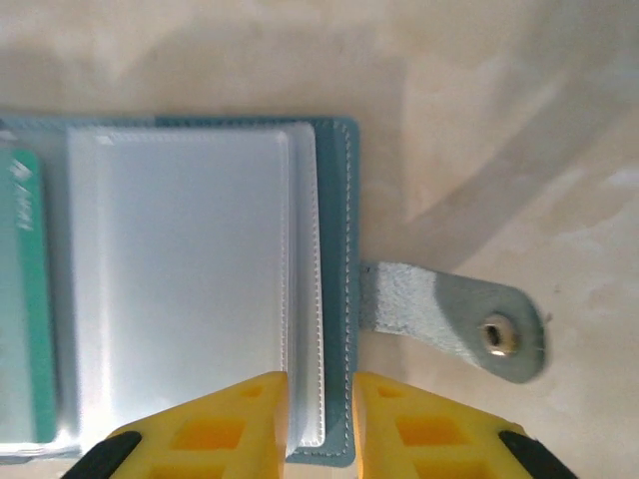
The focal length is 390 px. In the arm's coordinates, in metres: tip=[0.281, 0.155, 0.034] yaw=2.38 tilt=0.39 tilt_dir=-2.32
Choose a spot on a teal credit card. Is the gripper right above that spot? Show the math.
Teal credit card: pixel (27, 368)
Going straight down, the gripper lands at: (321, 357)
Error right in the image ≈ -0.085 m
Error up in the image ≈ -0.001 m
Image right, in the arm's axes = (cos(yaw), sin(yaw)) = (cos(2.38), sin(2.38)) = (-0.724, 0.690)
Image up, in the arm's axes = (-sin(yaw), cos(yaw)) = (-0.690, -0.724)
Move = error right × image right + error up × image up = -0.085 × (-0.724, 0.690) + (-0.001) × (-0.690, -0.724) = (0.062, -0.058) m
Goal = tip + move = (0.281, 0.155) + (0.062, -0.058) = (0.343, 0.097) m
Distance to move = √(0.062² + (-0.058)²) = 0.085 m
Lined up (within 0.02 m)? 0.085 ≥ 0.02, so no
